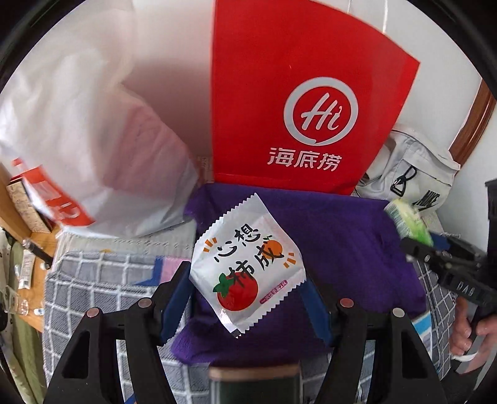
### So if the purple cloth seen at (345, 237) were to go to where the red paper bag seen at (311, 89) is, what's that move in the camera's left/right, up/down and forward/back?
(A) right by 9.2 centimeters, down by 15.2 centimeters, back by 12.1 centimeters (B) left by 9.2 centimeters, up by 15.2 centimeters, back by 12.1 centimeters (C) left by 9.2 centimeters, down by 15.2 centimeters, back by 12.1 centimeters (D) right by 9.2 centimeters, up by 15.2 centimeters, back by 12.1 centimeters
(B)

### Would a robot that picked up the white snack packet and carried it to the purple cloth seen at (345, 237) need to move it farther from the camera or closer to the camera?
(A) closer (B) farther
(B)

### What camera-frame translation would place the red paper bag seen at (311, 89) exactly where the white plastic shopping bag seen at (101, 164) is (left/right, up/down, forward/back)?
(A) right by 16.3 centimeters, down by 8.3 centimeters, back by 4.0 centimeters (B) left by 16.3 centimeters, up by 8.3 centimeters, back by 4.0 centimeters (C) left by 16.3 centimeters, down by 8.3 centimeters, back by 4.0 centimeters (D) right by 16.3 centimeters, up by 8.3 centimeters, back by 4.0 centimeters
(C)

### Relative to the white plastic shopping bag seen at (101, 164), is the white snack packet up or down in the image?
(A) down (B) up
(A)

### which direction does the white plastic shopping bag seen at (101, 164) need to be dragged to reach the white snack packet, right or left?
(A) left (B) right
(B)

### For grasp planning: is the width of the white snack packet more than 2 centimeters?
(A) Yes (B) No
(A)

